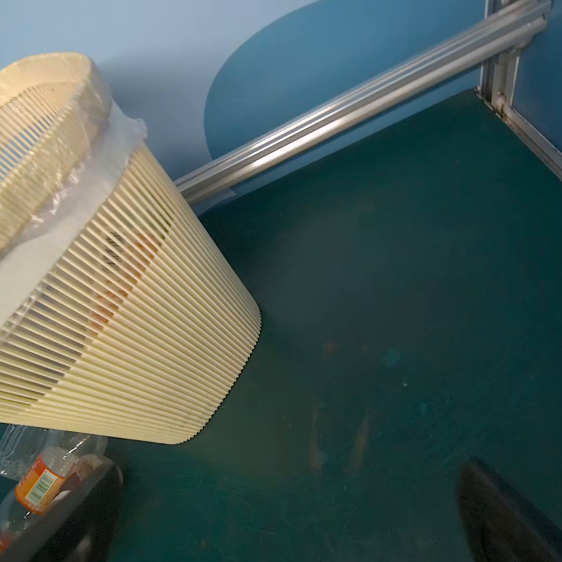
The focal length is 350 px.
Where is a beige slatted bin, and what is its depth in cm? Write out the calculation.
Location: (118, 349)
Endpoints: (7, 422), (53, 53)
Size in the image = sqrt((53 - 7)**2 + (422 - 53)**2) = 372 px
Actual size ~ 25.8 cm
Distance from the camera = focal length * actual size / size in the image = 350 * 25.8 / 372 = 24.3 cm
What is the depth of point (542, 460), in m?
0.274
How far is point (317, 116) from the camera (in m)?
0.452
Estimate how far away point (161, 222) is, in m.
0.262
